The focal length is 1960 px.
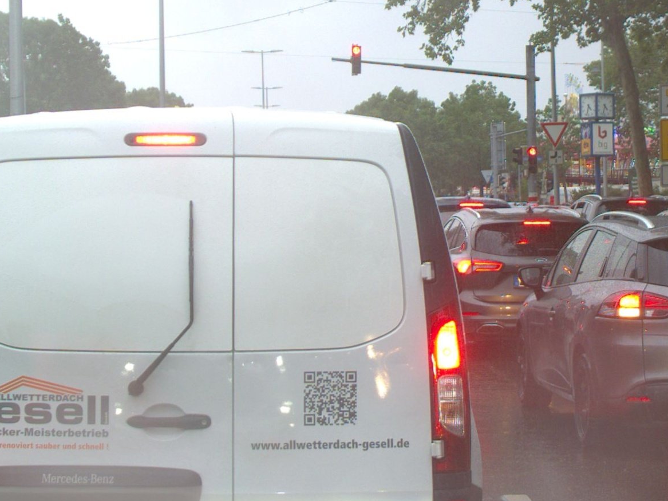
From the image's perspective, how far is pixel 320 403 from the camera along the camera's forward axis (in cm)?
550

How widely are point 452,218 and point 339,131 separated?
1.35ft

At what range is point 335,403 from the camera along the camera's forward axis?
18.1 ft

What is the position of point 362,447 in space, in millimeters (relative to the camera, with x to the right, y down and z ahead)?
(78, 547, 5498)

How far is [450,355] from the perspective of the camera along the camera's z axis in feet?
18.2

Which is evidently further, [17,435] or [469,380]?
[469,380]

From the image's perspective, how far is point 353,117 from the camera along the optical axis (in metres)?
5.53

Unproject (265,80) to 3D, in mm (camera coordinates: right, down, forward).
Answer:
(-193, -477, 5523)

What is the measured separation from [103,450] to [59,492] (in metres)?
0.18

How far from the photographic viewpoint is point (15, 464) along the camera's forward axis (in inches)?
216

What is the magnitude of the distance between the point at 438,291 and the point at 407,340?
0.17 m

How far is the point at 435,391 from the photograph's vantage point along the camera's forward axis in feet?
18.2

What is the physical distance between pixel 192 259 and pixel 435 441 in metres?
0.85

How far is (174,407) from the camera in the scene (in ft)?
18.1

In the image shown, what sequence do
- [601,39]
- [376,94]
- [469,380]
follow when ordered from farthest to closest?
1. [601,39]
2. [469,380]
3. [376,94]

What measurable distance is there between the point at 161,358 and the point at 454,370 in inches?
32.8

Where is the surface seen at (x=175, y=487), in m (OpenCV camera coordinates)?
(-0.44, 0.66, 5.46)

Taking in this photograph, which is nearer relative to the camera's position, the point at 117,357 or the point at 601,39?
the point at 117,357

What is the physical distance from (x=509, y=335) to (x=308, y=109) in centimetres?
85

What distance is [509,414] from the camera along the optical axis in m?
5.55

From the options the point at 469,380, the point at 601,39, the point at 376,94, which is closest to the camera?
the point at 376,94

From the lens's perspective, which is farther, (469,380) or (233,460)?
(469,380)

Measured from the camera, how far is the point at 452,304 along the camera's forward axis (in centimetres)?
558
